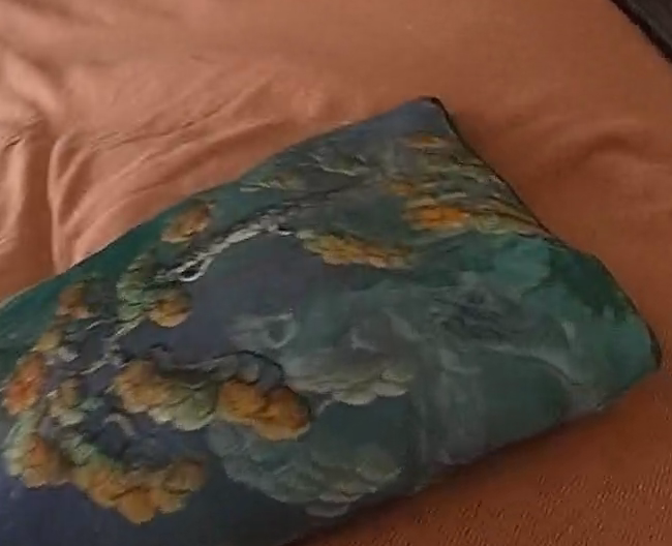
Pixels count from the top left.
Calculate the distance from the surface at x=226, y=134 to the surface at x=605, y=138. Tell me briefly. -> About 16.2 cm apart.
how far away is the surface at x=546, y=10 from the camera in this shot
Answer in a sentence. -> The depth is 26.0 cm.
Estimate how far the surface at x=262, y=170 lies from the surface at x=208, y=333 in the physical scene. Tell me briefly. -> Roughly 8.2 cm.
Depth check: is the surface at x=226, y=134 in front of the surface at x=262, y=170 from the camera's point of view? Return a boolean. -> False
How far does the surface at x=208, y=333 lie from the point of view of this shot? Tell me briefly. -> About 15.7 cm from the camera.
How far is the surface at x=605, y=138 from me, looking through this camera? Tell me briefly. -> About 20.0 cm.
How far off is the surface at x=237, y=506 from whoever took this picture? Tell me briefly. -> Around 12.4 cm.
Estimate depth: the surface at x=37, y=320. Answer in a sentence. -> The depth is 20.3 cm.
